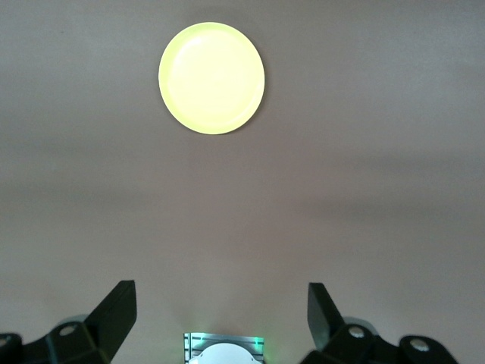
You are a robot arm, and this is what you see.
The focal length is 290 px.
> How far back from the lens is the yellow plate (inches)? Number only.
20.3
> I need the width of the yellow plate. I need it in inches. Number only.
7.2
